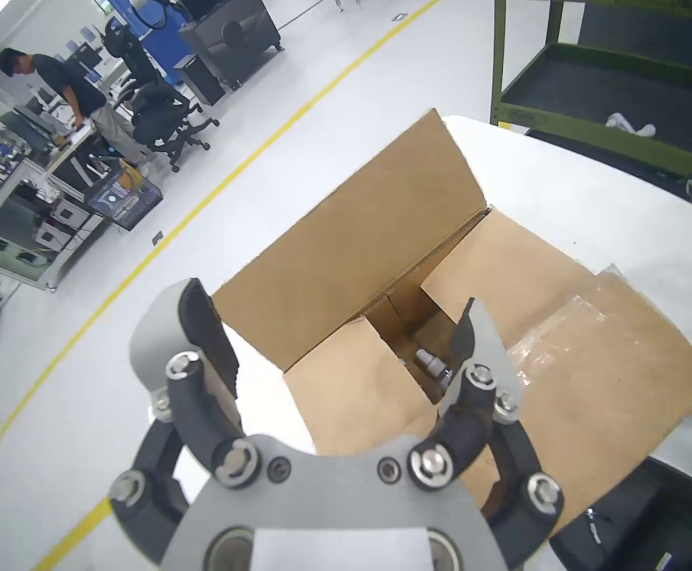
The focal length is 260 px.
Compared to the spot at [67, 398], how much farther from the lens is the spot at [115, 181]?
A) 0.65 m
B) 0.17 m
C) 0.41 m
D) 0.26 m
C) 0.41 m

What depth would a depth sensor at the camera report for the spot at [345, 71]?
A) 3.37 m
B) 1.26 m
C) 2.06 m
C) 2.06 m

Give me the direct distance from the spot at [139, 232] to the spot at [67, 398].
A) 8.05 m
B) 2.51 m
C) 4.49 m
D) 1.40 m
D) 1.40 m

